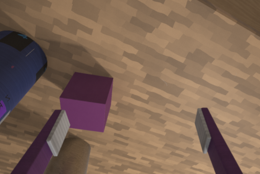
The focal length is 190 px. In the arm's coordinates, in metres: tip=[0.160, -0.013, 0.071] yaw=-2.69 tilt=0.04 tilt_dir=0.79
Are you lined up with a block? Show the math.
Block: at (87, 101)
Where the gripper would land: (141, 46)
Offset right in the picture: about -0.058 m
Offset up in the picture: about -0.043 m
Picture right, in the arm's axes = (cos(yaw), sin(yaw)) = (cos(-2.69), sin(-2.69)) = (-0.900, -0.436)
Picture up, in the arm's axes = (-sin(yaw), cos(yaw)) = (0.436, -0.900)
Move = offset right * picture right + offset up * picture up = -0.058 * (-0.900, -0.436) + (-0.043) * (0.436, -0.900) = (0.033, 0.064) m
Target = tip + move = (0.160, -0.013) + (0.033, 0.064) = (0.193, 0.051) m
Length of the move = sqrt(0.033^2 + 0.064^2) = 0.072 m
Lined up (within 0.02 m)? 0.072 >= 0.02, so no
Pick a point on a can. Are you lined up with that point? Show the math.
Can: at (6, 76)
Where the gripper would land: (141, 46)
Offset right in the picture: about -0.119 m
Offset up in the picture: about 0.001 m
Picture right, in the arm's axes = (cos(yaw), sin(yaw)) = (cos(-2.69), sin(-2.69)) = (-0.900, -0.436)
Picture up, in the arm's axes = (-sin(yaw), cos(yaw)) = (0.436, -0.900)
Move = offset right * picture right + offset up * picture up = -0.119 * (-0.900, -0.436) + 0.001 * (0.436, -0.900) = (0.108, 0.051) m
Target = tip + move = (0.160, -0.013) + (0.108, 0.051) = (0.268, 0.038) m
Length of the move = sqrt(0.108^2 + 0.051^2) = 0.119 m
Lined up (within 0.02 m)? 0.119 >= 0.02, so no
